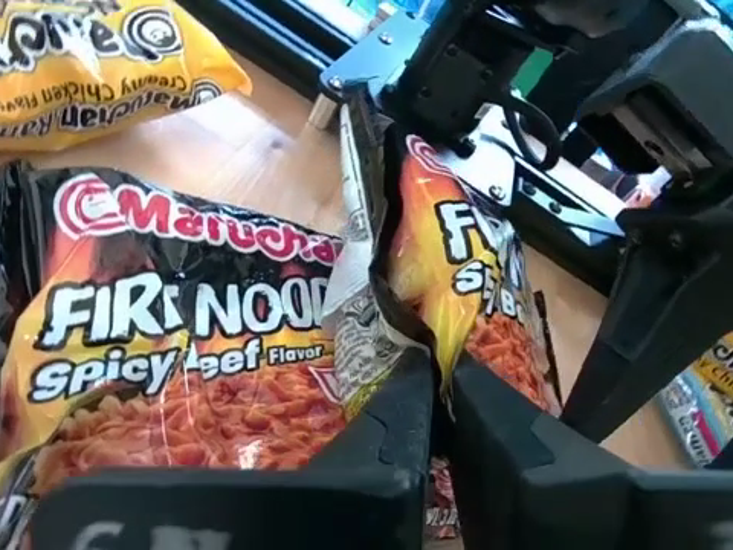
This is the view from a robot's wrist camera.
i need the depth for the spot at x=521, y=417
About 7.1 cm.
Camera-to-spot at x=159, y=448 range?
Somewhere near 10.4 cm.
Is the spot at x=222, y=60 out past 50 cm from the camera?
no
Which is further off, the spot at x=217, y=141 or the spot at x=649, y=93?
My answer is the spot at x=217, y=141.
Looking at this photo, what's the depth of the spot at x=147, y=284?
Looks like 12.7 cm.
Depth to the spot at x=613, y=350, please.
Its depth is about 13.7 cm.
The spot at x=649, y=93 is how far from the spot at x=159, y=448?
Straight line: 13.7 cm.
